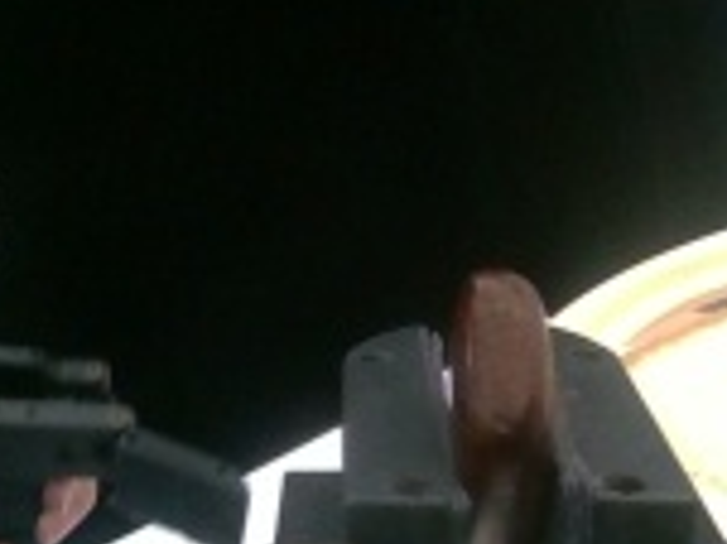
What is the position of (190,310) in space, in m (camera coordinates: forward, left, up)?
(1.309, 0.215, -0.050)

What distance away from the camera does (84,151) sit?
1.216 m

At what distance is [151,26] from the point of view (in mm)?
1237

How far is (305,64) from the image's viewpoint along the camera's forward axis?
4.435ft

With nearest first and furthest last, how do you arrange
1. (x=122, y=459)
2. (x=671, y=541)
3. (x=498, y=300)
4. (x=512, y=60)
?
(x=671, y=541) < (x=498, y=300) < (x=122, y=459) < (x=512, y=60)

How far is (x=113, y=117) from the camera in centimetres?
122.9

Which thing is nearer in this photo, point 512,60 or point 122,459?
point 122,459

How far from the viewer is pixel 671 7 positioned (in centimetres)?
152.4

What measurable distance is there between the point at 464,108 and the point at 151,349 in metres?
0.553

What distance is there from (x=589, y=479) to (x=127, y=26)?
1.218 meters

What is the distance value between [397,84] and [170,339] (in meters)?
0.457

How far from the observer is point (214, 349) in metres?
1.334

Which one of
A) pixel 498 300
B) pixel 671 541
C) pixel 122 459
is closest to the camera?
pixel 671 541

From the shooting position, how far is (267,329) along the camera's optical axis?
136.9 centimetres

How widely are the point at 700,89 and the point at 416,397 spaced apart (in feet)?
5.092

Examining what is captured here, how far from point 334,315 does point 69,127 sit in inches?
16.78

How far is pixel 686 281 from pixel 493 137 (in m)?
1.228

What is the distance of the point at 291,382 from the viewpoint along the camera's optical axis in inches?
55.00

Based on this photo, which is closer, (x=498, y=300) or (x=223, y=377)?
(x=498, y=300)

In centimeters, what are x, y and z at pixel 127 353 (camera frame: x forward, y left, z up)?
(127.3, 28.6, -10.1)

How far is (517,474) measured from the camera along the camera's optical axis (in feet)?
0.279

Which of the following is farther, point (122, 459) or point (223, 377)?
point (223, 377)

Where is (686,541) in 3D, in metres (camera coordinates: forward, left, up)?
(0.074, -0.023, -0.020)
